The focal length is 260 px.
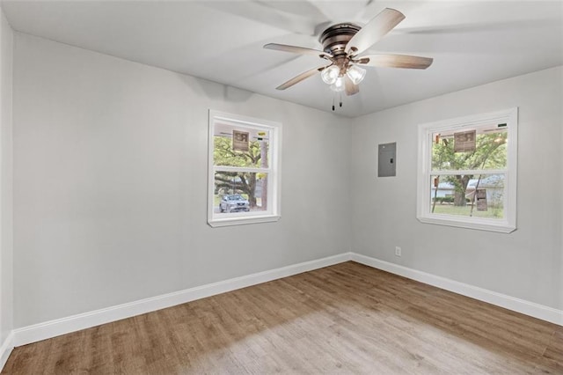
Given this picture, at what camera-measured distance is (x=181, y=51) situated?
92.3 inches

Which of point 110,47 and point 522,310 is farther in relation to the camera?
point 522,310

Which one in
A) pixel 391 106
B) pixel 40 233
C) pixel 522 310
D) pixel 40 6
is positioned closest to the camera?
pixel 40 6

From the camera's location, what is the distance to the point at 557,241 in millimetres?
2547

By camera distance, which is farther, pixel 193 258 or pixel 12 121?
pixel 193 258

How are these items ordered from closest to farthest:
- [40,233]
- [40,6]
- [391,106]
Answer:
[40,6] < [40,233] < [391,106]

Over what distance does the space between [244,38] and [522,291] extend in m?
3.66

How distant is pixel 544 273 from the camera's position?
2.61 meters

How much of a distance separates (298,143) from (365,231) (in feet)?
5.95

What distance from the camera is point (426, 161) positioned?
3.62 meters

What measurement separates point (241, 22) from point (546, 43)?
96.1 inches

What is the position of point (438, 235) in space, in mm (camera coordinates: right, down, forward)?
(2039, 623, 3424)

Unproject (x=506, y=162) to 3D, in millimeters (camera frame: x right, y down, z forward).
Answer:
(2493, -278, 2924)

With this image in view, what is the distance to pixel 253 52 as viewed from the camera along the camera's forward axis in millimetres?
2336

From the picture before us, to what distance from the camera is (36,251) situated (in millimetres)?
2148

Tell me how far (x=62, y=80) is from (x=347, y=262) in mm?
4199

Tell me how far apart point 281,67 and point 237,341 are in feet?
8.32

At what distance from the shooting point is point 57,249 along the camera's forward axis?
223 centimetres

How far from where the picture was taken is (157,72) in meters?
2.68

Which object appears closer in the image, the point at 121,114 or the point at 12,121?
the point at 12,121

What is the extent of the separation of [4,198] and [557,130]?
4.75m

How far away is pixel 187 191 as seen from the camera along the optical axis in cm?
289

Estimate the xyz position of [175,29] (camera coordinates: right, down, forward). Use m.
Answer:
(-0.81, -1.20, 2.01)
